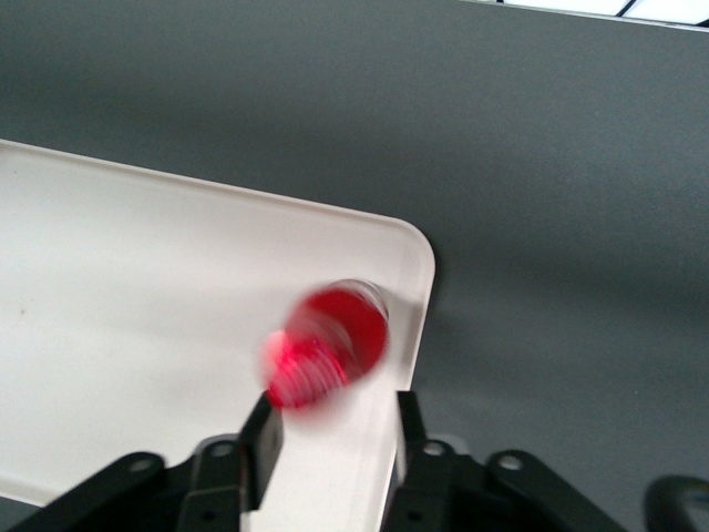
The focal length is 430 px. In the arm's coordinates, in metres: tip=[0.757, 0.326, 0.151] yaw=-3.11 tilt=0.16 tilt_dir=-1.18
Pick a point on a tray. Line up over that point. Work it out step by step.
Tray: pixel (144, 309)
Going straight down, the gripper lands at: (360, 344)
Offset right in the image ~ -0.160 m
Offset up in the image ~ 0.028 m
Image right, in the arm's axes = (cos(yaw), sin(yaw)) = (cos(-3.11), sin(-3.11)) = (-1.000, -0.032)
Image up, in the arm's axes = (-sin(yaw), cos(yaw)) = (0.032, -1.000)
Move = offset right * image right + offset up * image up = -0.160 * (-1.000, -0.032) + 0.028 * (0.032, -1.000) = (0.161, -0.023) m
New position = tip + move = (0.757, 0.326) + (0.161, -0.023) = (0.918, 0.303) m
Length of the move = sqrt(0.161**2 + (-0.023)**2) = 0.163 m
Lined up before moving (within 0.02 m)? 0.163 >= 0.02, so no
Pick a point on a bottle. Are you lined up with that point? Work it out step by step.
Bottle: pixel (328, 348)
Going straight down, the gripper lands at: (360, 344)
Offset right in the image ~ 0.002 m
Offset up in the image ~ 0.026 m
Image right, in the arm's axes = (cos(yaw), sin(yaw)) = (cos(-3.11), sin(-3.11)) = (-1.000, -0.032)
Image up, in the arm's axes = (-sin(yaw), cos(yaw)) = (0.032, -1.000)
Move = offset right * image right + offset up * image up = 0.002 * (-1.000, -0.032) + 0.026 * (0.032, -1.000) = (-0.001, -0.026) m
New position = tip + move = (0.757, 0.326) + (-0.001, -0.026) = (0.756, 0.300) m
Length of the move = sqrt((-0.001)**2 + (-0.026)**2) = 0.026 m
Lined up (within 0.02 m)? 0.026 >= 0.02, so no
